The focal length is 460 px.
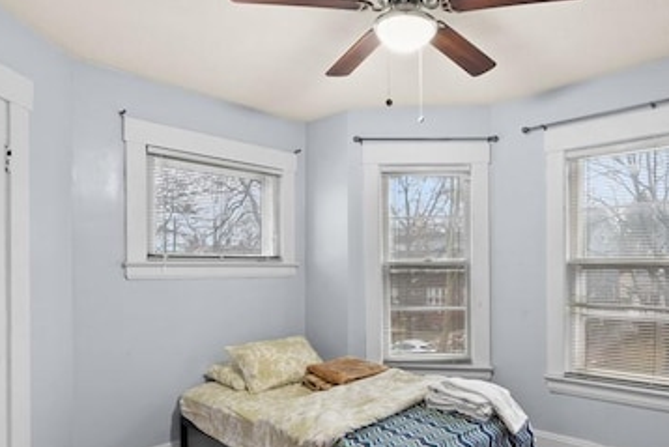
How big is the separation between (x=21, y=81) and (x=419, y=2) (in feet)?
6.46

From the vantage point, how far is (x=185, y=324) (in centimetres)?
326

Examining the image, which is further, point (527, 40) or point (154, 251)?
point (154, 251)

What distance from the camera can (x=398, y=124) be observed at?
355 cm

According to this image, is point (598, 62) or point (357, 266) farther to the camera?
point (357, 266)

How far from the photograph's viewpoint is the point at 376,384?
8.99 feet

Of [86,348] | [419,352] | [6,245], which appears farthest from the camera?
[419,352]

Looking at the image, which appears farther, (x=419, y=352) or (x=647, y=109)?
(x=419, y=352)

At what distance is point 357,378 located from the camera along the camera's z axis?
285 cm

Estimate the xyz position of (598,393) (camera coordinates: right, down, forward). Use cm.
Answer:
(173, 111, 268)

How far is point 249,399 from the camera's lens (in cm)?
278

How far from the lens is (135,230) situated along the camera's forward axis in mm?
3108

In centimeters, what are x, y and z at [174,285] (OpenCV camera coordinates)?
(-105, 44, 325)

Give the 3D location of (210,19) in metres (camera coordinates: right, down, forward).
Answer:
(-0.58, -0.99, 2.45)

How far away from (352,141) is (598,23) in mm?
1859

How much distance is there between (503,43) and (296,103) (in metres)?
1.60

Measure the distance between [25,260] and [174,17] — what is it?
1.40 m

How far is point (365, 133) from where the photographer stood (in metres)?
3.61

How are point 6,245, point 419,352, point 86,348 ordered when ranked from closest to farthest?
point 6,245 → point 86,348 → point 419,352

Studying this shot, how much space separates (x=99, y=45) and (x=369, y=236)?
6.62 feet

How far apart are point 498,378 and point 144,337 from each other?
2.47 m

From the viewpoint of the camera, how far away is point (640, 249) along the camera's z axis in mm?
2623

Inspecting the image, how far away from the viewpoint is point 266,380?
2946 mm
